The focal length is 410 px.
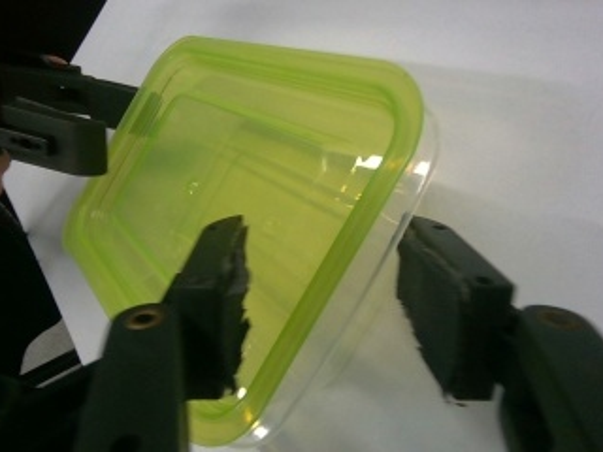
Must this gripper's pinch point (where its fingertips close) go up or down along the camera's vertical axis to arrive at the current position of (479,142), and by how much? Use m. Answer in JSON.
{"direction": "up", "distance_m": 0.035}

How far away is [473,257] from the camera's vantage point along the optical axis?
0.08 meters

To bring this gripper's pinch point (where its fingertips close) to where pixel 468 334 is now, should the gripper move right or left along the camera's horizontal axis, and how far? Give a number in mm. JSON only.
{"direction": "right", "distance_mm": 24}

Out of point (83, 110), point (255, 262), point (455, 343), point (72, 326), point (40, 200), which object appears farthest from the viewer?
point (40, 200)

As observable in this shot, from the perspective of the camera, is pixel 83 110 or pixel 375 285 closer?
pixel 375 285

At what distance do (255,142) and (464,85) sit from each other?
0.10 metres

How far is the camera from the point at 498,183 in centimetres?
13.3

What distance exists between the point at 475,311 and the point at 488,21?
0.13m

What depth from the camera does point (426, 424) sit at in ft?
0.40

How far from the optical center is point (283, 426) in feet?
0.49

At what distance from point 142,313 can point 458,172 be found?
0.11m

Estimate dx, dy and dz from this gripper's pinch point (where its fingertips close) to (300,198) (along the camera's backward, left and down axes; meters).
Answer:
(-0.063, 0.005, -0.018)

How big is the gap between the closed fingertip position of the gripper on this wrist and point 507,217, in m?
0.06

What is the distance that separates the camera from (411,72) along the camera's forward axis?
0.17 m

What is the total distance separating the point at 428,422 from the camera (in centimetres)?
12.2

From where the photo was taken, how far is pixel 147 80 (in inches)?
7.75

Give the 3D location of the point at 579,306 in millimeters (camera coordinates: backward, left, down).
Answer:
(-111, -74, 21)

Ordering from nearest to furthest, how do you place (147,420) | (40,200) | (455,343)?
1. (147,420)
2. (455,343)
3. (40,200)

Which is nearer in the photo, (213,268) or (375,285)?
(213,268)

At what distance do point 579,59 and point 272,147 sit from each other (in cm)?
12.0

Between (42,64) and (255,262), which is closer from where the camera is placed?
(255,262)

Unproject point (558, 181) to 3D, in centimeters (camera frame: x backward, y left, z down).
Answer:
(-12.3, -7.6, -1.3)

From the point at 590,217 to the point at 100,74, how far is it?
383 mm

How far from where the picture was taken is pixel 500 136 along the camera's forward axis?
0.452ft

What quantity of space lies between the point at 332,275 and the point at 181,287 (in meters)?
0.03

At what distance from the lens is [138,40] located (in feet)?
1.11

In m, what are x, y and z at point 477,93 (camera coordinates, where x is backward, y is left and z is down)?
(-0.148, -0.063, -0.047)
